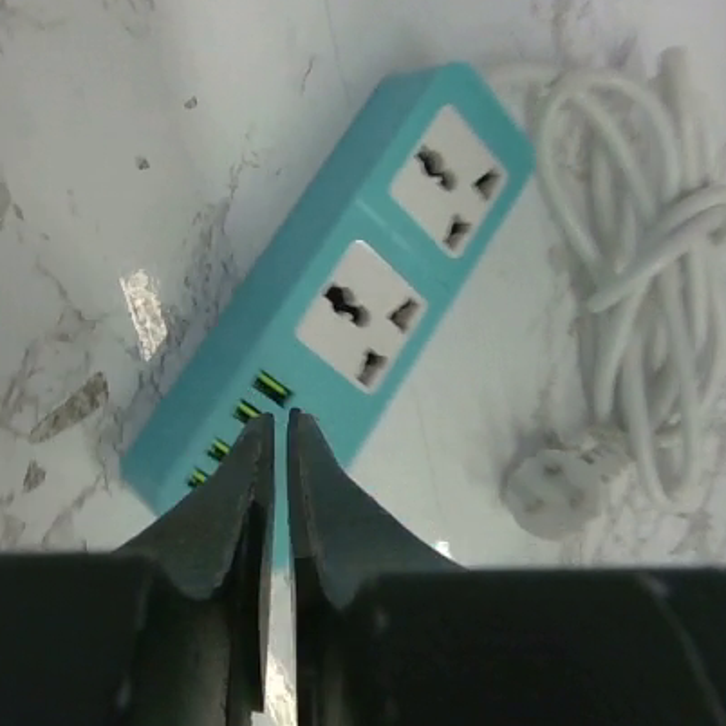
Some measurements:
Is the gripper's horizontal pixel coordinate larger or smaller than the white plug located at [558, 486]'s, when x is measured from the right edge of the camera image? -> larger
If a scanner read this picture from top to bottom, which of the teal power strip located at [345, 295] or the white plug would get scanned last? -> the white plug
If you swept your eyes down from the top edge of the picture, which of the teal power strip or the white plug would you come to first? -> the teal power strip
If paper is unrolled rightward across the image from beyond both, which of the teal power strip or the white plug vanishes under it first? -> the teal power strip
